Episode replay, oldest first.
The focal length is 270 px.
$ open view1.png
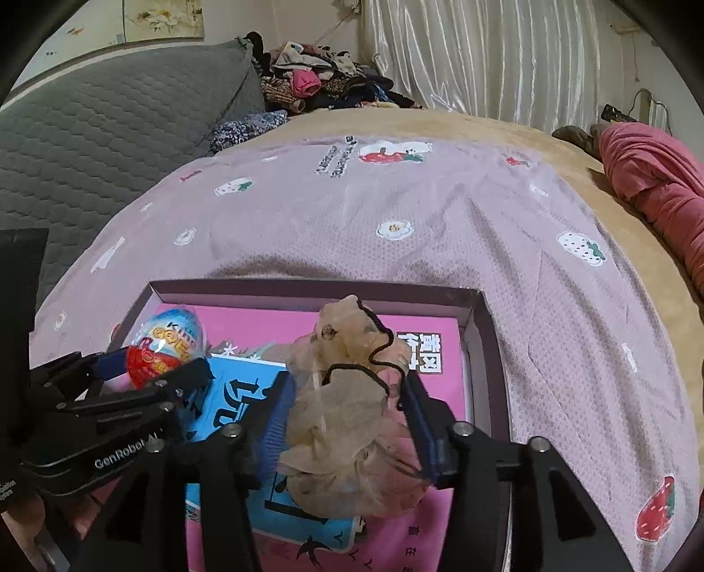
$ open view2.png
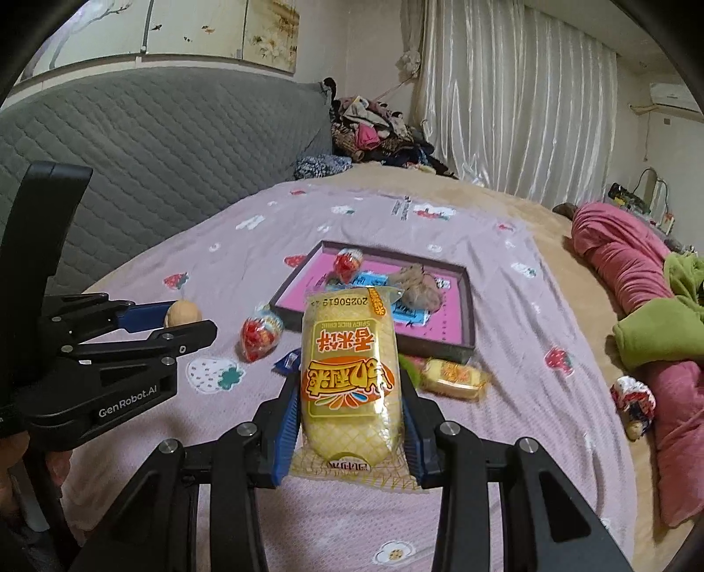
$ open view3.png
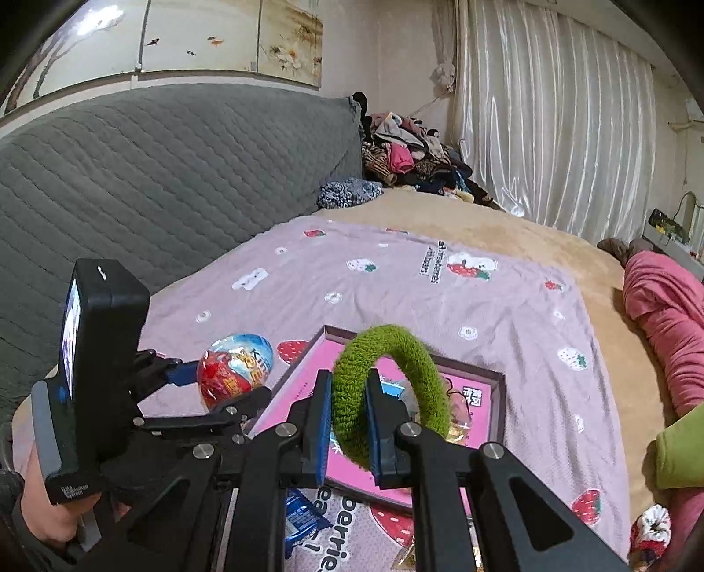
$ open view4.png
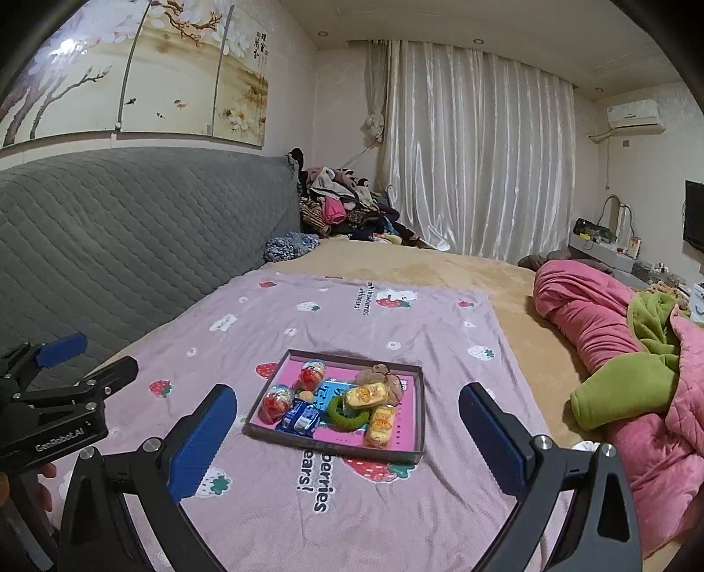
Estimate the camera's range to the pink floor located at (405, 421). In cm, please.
46.3 cm
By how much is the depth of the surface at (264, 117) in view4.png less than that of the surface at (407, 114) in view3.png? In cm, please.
48.6 cm
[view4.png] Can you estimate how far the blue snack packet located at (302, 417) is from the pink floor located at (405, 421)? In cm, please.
18.8 cm
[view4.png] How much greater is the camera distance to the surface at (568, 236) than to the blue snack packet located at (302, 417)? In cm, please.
181.6 cm
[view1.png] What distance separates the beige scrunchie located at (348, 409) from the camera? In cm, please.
10.6 cm
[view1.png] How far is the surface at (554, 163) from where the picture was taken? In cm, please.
47.1 cm
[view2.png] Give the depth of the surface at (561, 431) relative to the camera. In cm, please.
24.0 cm
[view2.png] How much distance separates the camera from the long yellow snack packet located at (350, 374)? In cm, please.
9.7 cm
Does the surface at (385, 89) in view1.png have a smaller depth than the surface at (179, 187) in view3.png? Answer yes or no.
no
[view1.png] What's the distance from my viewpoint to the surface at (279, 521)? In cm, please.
11.3 cm
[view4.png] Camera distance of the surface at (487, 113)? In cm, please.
191.4 cm
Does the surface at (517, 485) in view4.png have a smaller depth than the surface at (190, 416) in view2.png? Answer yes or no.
yes
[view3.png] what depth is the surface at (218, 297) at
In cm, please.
54.2 cm
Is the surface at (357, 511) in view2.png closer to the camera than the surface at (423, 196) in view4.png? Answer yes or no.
yes
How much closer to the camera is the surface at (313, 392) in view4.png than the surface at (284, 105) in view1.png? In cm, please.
59.9 cm
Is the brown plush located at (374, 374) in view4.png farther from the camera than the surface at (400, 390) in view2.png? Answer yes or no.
yes
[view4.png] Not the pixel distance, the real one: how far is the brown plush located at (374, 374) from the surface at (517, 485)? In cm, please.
46.5 cm
